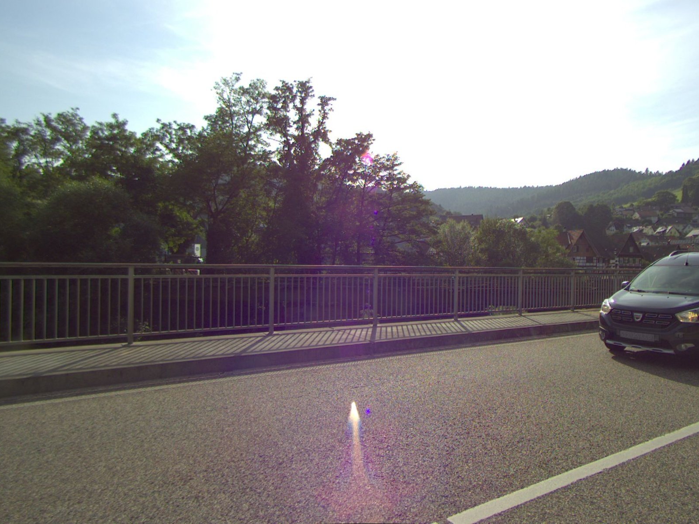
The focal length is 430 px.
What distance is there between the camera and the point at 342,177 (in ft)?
140

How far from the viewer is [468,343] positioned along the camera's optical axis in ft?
25.7

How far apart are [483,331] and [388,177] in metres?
37.0

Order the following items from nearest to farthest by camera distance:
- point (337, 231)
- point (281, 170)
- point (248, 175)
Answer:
point (248, 175), point (337, 231), point (281, 170)

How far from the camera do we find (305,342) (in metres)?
6.86

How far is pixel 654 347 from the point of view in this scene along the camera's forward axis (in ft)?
25.0

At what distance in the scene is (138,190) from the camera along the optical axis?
3477cm

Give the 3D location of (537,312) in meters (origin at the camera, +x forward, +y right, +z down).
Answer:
(11.10, 4.96, 1.27)

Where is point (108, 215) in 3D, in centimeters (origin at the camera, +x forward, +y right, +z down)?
(2694, -1461, -272)

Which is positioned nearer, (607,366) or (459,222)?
(607,366)

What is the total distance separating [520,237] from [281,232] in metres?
42.6

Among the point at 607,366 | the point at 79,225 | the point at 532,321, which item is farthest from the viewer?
the point at 79,225

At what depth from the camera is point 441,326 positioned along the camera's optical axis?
8.54 meters

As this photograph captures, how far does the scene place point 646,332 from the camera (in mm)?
7554

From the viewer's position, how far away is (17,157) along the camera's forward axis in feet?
163

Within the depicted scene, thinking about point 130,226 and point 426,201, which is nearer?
point 130,226

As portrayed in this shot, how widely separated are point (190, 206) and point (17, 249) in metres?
11.7

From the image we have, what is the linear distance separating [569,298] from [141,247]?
26056 mm

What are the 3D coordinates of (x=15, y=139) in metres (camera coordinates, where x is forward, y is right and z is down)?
(43.68, -32.51, -11.50)

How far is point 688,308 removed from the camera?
6454mm

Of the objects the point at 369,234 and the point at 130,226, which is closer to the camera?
the point at 130,226

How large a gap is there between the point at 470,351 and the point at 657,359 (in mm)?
2980

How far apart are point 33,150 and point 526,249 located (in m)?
60.0
